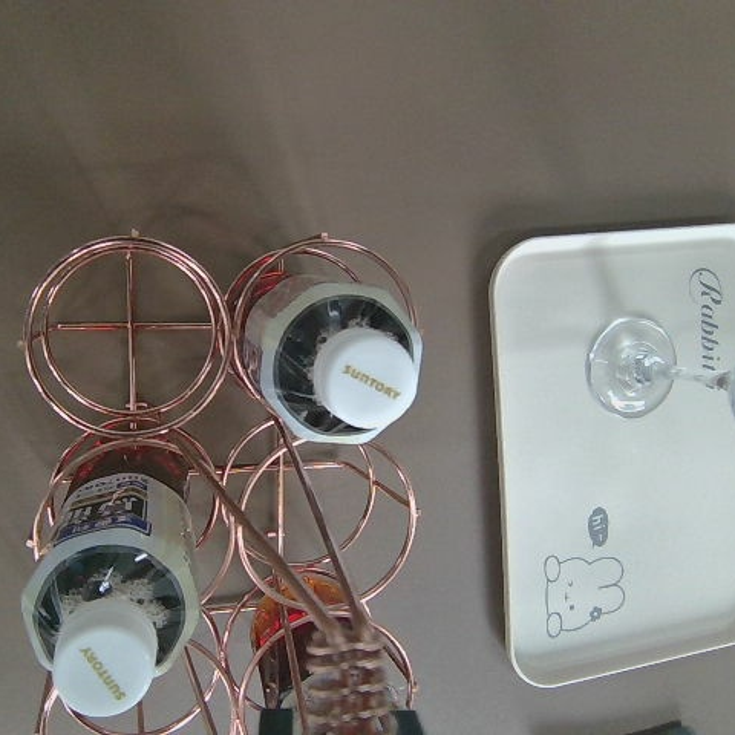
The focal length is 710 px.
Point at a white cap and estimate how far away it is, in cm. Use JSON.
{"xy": [103, 665], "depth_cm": 21.3}
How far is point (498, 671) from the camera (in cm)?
49.6
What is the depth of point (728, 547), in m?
0.530
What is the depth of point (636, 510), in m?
0.508
